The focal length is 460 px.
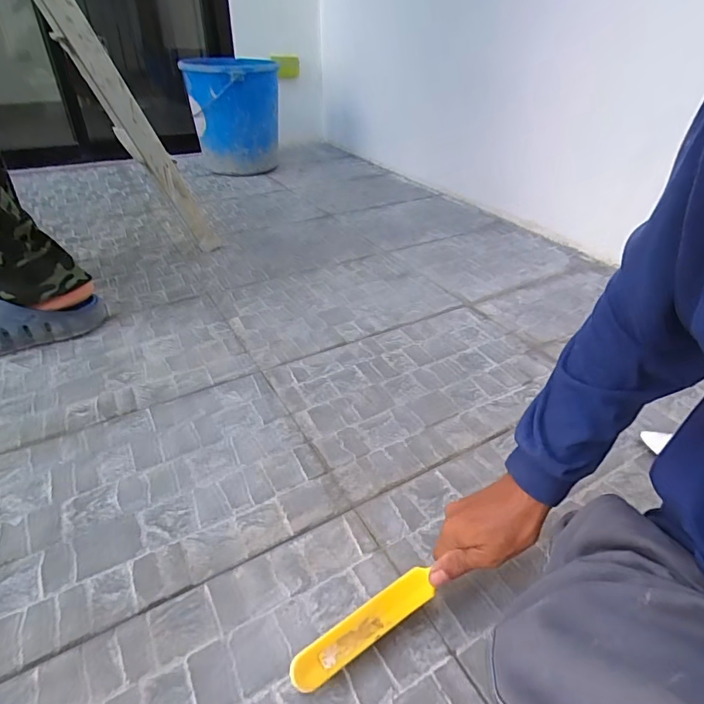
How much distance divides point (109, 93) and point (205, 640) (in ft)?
3.22

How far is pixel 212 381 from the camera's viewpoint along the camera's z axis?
726 mm

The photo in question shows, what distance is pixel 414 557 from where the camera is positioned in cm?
49.6

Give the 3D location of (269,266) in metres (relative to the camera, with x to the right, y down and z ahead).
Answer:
(-0.190, -0.197, 1.058)

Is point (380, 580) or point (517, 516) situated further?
point (380, 580)

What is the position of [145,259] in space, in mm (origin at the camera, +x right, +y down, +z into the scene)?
(-486, -217, 1078)

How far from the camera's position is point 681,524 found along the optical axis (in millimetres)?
326

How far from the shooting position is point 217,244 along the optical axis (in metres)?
1.14

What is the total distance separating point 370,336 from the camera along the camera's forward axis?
840 millimetres

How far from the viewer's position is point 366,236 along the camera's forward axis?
1233 millimetres

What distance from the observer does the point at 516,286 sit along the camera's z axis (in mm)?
1010

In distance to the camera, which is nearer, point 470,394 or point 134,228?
point 470,394

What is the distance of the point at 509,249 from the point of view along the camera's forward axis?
3.832 feet

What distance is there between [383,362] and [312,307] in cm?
22.5

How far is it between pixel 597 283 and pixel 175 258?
974mm

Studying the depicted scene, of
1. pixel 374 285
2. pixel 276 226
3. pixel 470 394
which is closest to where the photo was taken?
pixel 470 394

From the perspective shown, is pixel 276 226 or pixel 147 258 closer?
pixel 147 258

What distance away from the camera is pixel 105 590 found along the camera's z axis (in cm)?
46.0

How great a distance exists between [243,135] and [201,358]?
107.5 centimetres

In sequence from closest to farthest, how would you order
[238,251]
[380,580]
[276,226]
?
[380,580]
[238,251]
[276,226]

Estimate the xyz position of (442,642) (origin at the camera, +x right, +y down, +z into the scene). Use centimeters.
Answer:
(8.5, 27.1, 42.9)

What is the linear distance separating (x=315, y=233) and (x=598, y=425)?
98.7 cm

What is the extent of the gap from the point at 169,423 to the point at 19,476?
0.18m
